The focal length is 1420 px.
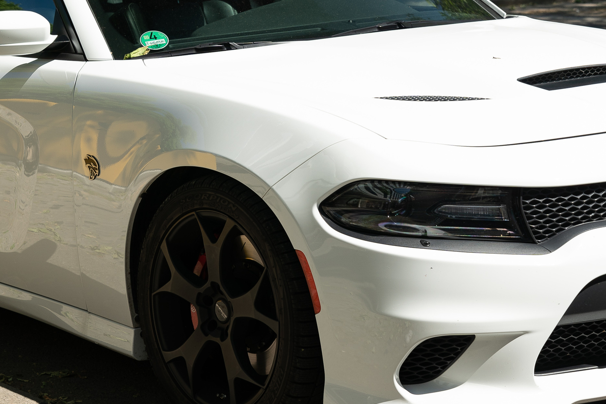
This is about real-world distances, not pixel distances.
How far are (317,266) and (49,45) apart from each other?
128 centimetres

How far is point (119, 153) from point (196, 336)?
1.81 ft

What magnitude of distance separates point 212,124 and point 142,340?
0.74 meters

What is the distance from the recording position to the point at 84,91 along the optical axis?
4068 mm

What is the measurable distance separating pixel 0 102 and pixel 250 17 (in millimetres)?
811

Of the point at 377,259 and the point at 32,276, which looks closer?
the point at 377,259

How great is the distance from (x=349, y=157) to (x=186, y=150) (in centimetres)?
53

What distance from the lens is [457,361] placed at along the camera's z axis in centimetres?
345

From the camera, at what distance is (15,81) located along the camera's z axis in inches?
169

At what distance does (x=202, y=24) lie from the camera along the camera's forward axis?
14.1 ft

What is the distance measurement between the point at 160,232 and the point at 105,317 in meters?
0.44

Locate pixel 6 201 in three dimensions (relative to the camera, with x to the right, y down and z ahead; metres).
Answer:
(-0.91, 0.00, 4.34)

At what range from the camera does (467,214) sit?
3.37 meters

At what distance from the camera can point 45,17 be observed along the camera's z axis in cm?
435

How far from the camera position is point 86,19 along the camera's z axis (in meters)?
4.24

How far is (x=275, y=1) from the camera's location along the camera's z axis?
453 centimetres

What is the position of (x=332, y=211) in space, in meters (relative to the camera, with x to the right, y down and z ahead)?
(0.07, 0.02, 3.42)

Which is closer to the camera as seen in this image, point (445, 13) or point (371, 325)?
point (371, 325)

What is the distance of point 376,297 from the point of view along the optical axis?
338cm

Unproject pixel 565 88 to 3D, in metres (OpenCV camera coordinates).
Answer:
(0.68, -0.30, 3.70)
